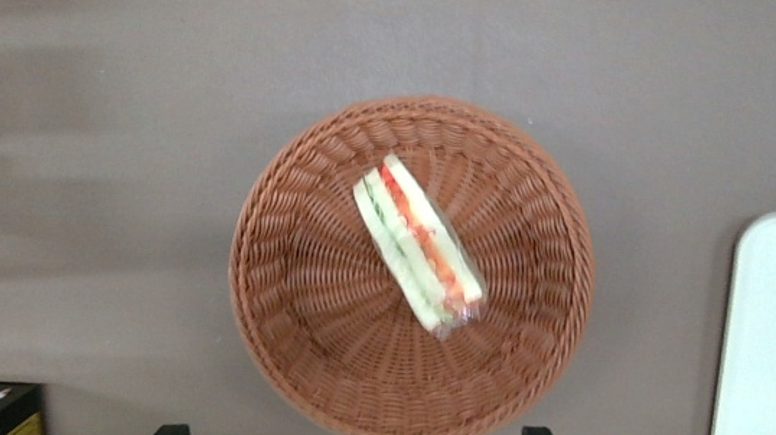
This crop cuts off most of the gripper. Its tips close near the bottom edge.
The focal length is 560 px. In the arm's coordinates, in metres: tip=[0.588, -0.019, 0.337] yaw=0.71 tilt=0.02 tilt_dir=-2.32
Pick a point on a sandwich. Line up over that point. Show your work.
Sandwich: at (416, 245)
Going straight down, the gripper lands at: (388, 272)
Gap right in the image ≈ 0.020 m
Gap up in the image ≈ 0.019 m
Image right, in the arm's axes = (cos(yaw), sin(yaw)) = (cos(0.71), sin(0.71)) = (0.758, 0.652)
Image up, in the arm's axes = (-sin(yaw), cos(yaw)) = (-0.652, 0.758)
Move = gap right * image right + gap up * image up = 0.020 * (0.758, 0.652) + 0.019 * (-0.652, 0.758) = (0.003, 0.027) m
New position = tip + move = (0.588, -0.019) + (0.003, 0.027) = (0.591, 0.008) m
Distance to move = sqrt(0.003^2 + 0.027^2) = 0.027 m
Lined up before moving (within 0.02 m)? 0.027 >= 0.02, so no
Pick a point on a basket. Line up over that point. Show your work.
Basket: at (284, 319)
Going straight down, the gripper lands at: (388, 272)
Gap right in the image ≈ -0.095 m
Gap up in the image ≈ -0.058 m
Image right, in the arm's axes = (cos(yaw), sin(yaw)) = (cos(0.71), sin(0.71)) = (0.758, 0.652)
Image up, in the arm's axes = (-sin(yaw), cos(yaw)) = (-0.652, 0.758)
Move = gap right * image right + gap up * image up = -0.095 * (0.758, 0.652) + (-0.058) * (-0.652, 0.758) = (-0.034, -0.106) m
New position = tip + move = (0.588, -0.019) + (-0.034, -0.106) = (0.554, -0.125) m
Distance to move = sqrt((-0.034)^2 + (-0.106)^2) = 0.111 m
Lined up before moving (within 0.02 m)? 0.111 >= 0.02, so no
